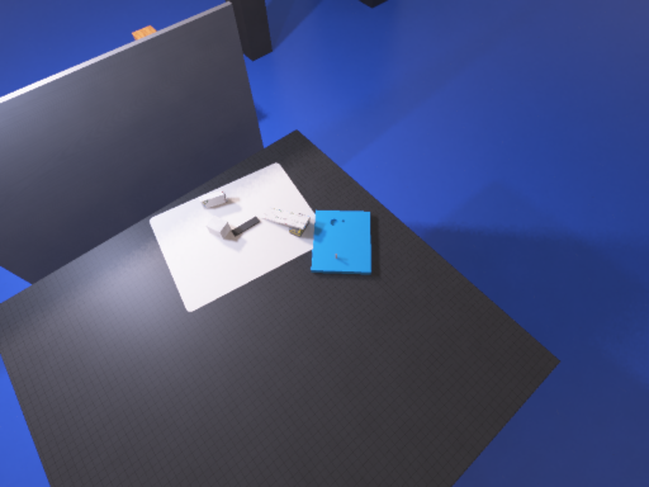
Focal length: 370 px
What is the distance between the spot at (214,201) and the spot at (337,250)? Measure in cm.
42
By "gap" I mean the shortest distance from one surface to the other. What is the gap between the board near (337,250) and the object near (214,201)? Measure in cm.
28
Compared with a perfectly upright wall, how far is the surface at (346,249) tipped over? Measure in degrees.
90
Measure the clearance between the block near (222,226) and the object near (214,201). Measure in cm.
7
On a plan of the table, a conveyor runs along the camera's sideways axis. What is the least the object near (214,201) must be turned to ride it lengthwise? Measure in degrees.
20
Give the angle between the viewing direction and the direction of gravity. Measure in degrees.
30
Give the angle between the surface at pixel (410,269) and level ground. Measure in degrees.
0
